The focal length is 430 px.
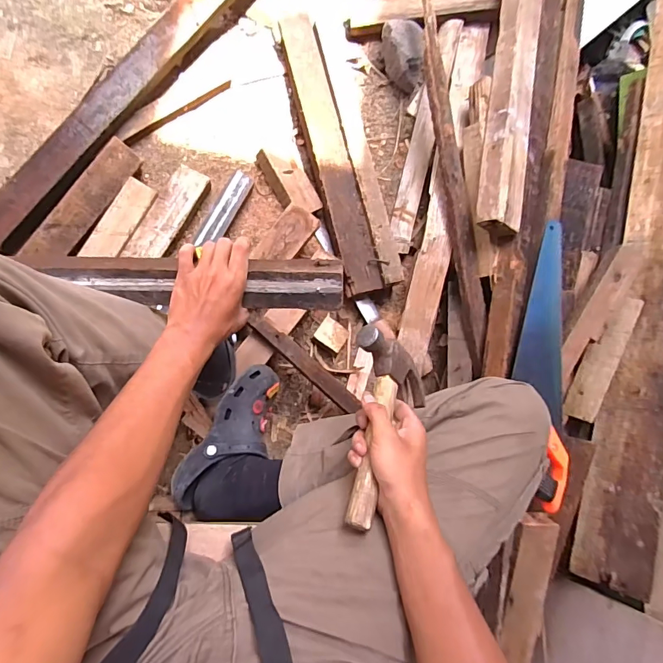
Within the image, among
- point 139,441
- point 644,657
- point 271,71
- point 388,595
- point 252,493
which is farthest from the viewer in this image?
point 271,71

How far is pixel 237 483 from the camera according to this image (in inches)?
24.59

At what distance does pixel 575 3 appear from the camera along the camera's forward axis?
2.814ft

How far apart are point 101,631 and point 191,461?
334 mm

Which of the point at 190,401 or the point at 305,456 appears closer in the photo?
the point at 305,456

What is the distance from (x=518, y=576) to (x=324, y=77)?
0.90 m

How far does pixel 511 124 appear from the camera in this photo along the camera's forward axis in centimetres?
74.4

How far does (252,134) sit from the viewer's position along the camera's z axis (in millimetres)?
838

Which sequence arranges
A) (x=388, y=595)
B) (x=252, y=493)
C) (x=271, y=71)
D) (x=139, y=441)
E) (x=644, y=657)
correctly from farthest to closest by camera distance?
(x=271, y=71), (x=644, y=657), (x=252, y=493), (x=388, y=595), (x=139, y=441)

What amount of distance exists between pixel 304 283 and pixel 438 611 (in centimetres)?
34.3

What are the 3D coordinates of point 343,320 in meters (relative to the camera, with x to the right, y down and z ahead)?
(0.015, -0.021, 0.840)

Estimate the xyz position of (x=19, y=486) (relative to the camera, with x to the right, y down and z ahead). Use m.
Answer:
(-0.222, 0.110, 0.284)

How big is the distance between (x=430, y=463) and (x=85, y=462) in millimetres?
363

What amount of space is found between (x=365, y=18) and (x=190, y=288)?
75.9 centimetres

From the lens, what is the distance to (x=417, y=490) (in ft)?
1.43

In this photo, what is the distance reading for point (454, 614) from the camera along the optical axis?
15.46 inches

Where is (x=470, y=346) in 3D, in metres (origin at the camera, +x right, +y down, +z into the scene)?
(0.224, 0.026, 0.761)

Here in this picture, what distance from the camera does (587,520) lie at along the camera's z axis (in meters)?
0.74

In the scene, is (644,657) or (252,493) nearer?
(252,493)

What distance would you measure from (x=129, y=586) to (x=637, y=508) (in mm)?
720

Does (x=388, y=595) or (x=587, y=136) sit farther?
(x=587, y=136)

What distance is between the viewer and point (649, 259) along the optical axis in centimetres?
76.1

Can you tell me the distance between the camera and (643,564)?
0.69m
